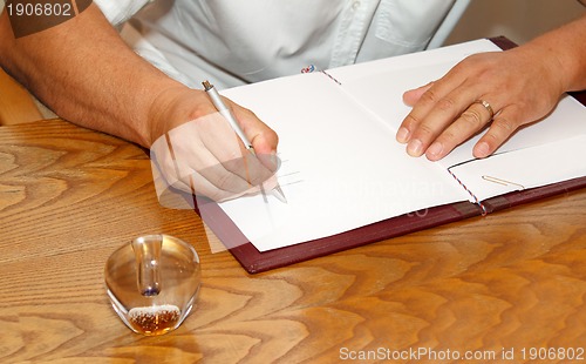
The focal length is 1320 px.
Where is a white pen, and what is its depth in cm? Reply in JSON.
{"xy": [237, 130], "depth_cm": 129.9}
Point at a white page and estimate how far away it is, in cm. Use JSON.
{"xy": [331, 167], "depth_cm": 135.9}
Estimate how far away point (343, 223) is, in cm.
128.2
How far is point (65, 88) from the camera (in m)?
1.495
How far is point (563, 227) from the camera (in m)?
1.303
